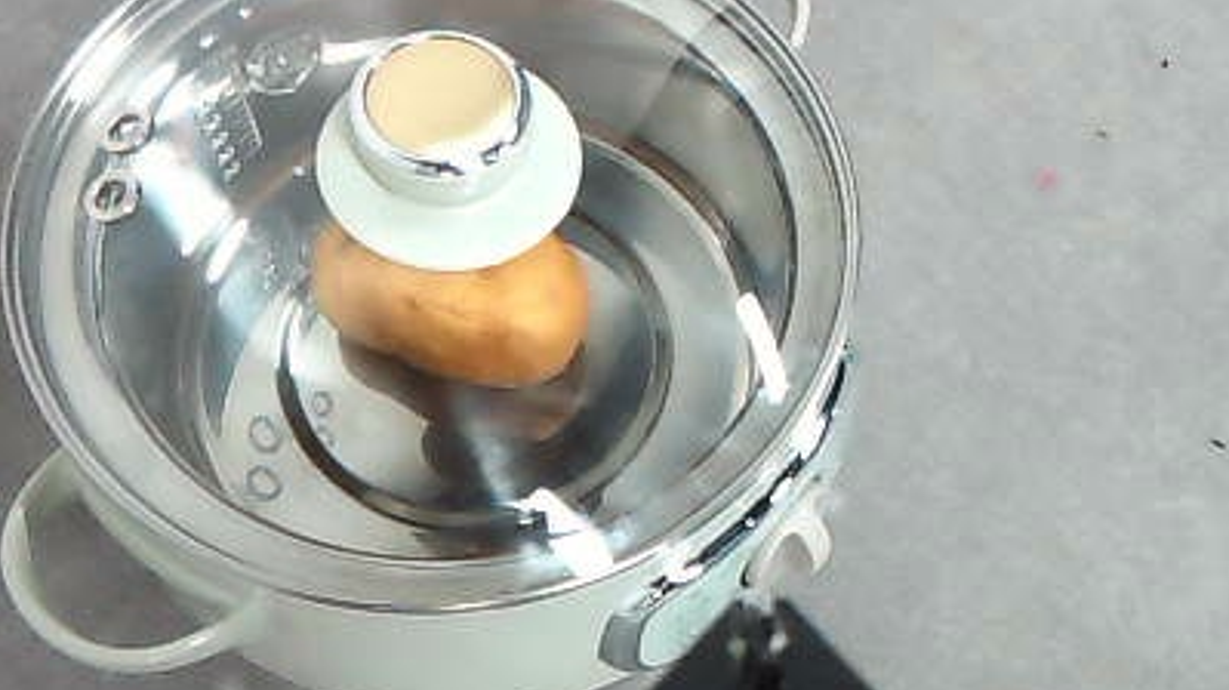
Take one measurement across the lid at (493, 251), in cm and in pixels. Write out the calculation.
True size ≈ 23.8 cm
Endpoints: (7, 251), (854, 251)
Size in the image = 854 - 7 = 847 px
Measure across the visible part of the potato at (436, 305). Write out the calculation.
True size ≈ 8.7 cm
Endpoints: (318, 299), (586, 314)
Size in the image = sqrt((586 - 318)^2 + (314 - 299)^2) = 268 px
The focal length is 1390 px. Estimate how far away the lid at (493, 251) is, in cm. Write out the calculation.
Distance from the camera = focal length * true size / size in the image = 1390 * 23.8 / 847 = 39.1 cm
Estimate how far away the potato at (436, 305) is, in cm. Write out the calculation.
Distance from the camera = focal length * true size / size in the image = 1390 * 8.7 / 268 = 45.1 cm
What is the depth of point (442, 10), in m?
0.46
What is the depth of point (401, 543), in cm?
45.2
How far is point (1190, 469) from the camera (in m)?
0.55
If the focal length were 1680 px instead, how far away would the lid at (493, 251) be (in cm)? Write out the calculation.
Distance from the camera = focal length * true size / size in the image = 1680 * 23.8 / 847 = 47.2 cm
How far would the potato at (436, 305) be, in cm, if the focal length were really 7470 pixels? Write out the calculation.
Distance from the camera = focal length * true size / size in the image = 7470 * 8.7 / 268 = 242.5 cm
